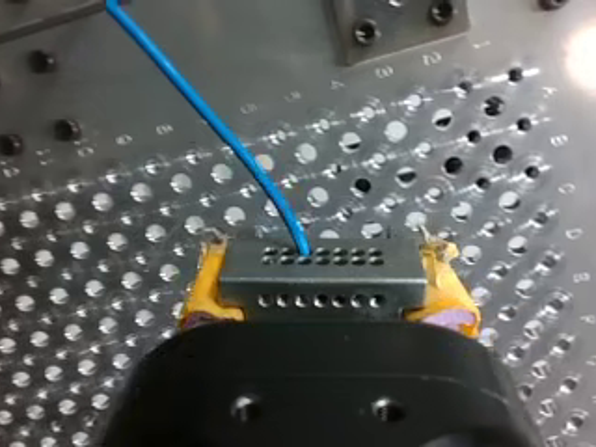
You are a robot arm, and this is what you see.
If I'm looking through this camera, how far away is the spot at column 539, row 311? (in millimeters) 264 mm
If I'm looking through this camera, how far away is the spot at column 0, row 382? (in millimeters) 330 mm
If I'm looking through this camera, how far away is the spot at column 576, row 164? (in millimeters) 247 mm
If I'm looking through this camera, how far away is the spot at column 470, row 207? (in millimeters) 260 mm
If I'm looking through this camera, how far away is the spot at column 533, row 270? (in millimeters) 261 mm
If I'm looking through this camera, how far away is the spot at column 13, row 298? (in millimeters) 316 mm
